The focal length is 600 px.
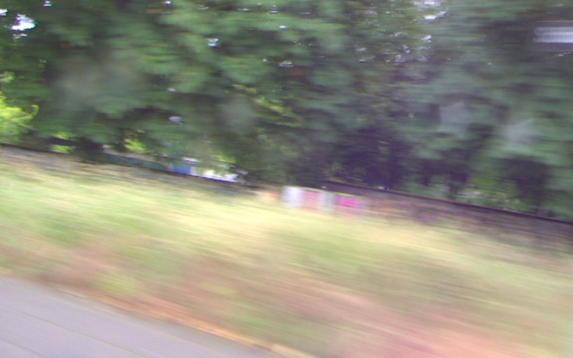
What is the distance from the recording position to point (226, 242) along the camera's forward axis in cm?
558

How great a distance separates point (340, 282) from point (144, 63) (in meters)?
8.57

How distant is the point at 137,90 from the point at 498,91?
24.5 feet

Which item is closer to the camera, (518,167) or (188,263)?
(188,263)

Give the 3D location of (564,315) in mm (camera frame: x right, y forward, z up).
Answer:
(2557, 5143, -1219)

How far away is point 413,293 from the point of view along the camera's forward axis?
5309 millimetres

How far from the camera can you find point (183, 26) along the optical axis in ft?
42.2

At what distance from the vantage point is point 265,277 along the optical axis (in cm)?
549

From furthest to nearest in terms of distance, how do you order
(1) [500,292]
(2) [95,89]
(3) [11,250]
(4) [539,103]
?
1. (2) [95,89]
2. (4) [539,103]
3. (3) [11,250]
4. (1) [500,292]

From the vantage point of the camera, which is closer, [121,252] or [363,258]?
[363,258]

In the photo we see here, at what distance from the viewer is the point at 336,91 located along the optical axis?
15.6 meters

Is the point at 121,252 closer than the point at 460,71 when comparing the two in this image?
Yes

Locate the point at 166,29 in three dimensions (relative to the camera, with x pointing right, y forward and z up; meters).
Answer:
(-2.38, 13.14, 2.95)

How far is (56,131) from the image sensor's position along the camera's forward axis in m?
14.2

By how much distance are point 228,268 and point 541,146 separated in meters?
7.24

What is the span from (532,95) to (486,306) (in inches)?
294

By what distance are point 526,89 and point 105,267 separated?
8.83m

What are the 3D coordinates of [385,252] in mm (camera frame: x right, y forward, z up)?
(953, 5651, -673)

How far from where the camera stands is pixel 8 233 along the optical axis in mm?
7987

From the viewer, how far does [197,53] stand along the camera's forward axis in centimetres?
1290

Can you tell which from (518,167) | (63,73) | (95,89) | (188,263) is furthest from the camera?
(518,167)

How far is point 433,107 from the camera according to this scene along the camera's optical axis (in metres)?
12.2

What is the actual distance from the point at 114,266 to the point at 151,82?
7.67 m
